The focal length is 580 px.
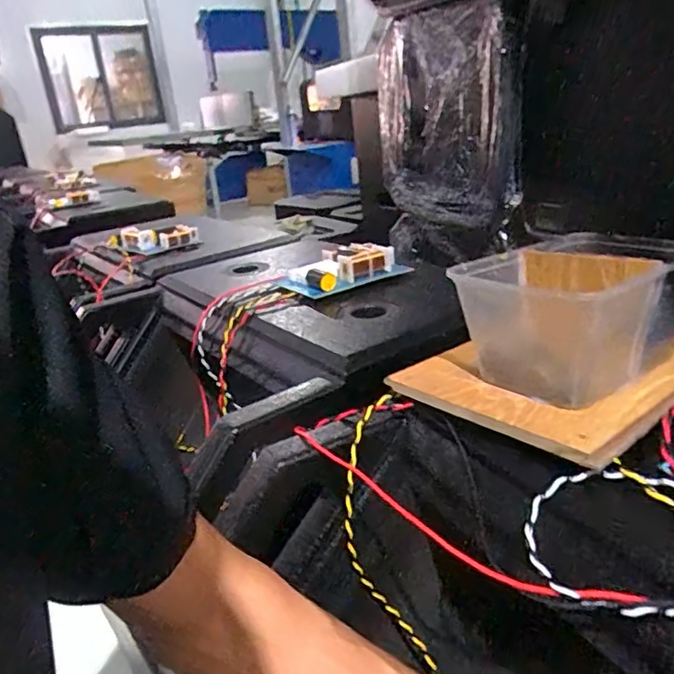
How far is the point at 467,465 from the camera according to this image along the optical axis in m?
0.390

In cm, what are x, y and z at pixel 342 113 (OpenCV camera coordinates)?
(2.4, -94.7, 244.0)

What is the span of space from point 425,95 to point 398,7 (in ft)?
0.494

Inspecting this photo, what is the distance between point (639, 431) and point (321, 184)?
2.295m

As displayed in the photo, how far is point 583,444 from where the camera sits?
13.14 inches

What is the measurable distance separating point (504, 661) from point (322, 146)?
205.5 centimetres

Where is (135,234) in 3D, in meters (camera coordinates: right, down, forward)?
(-0.344, -0.175, 0.985)

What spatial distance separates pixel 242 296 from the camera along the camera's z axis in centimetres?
70.9

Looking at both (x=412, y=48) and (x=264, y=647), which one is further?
(x=412, y=48)

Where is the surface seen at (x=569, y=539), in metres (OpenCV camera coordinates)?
(0.128, 0.111, 0.317)

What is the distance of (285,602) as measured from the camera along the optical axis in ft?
1.201

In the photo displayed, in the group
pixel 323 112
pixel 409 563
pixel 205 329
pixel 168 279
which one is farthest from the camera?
pixel 323 112

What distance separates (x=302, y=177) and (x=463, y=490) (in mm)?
2383

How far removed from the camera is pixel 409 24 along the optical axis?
3.259ft

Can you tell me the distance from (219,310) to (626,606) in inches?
21.29

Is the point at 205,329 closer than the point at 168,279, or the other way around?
the point at 205,329

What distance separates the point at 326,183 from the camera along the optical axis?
247.5cm

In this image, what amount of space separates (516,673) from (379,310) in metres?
0.357

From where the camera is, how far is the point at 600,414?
359 millimetres

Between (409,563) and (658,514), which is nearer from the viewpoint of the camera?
(658,514)

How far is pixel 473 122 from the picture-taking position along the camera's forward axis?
929 mm

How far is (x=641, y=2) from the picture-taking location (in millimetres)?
695

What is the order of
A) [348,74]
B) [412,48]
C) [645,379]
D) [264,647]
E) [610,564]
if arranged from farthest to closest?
[348,74] → [412,48] → [645,379] → [264,647] → [610,564]
